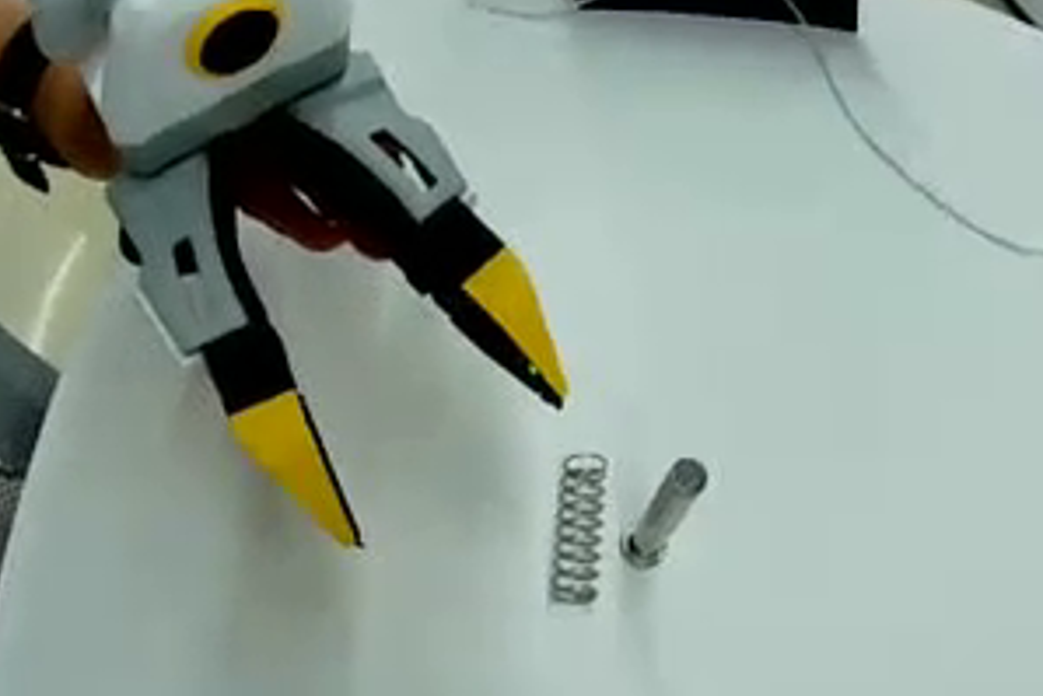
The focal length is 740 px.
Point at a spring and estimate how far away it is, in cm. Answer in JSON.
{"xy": [582, 480], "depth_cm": 26.4}
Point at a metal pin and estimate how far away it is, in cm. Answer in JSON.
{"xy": [677, 491], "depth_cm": 20.9}
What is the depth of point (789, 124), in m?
0.40
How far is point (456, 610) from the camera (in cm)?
23.7
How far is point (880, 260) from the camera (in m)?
0.35
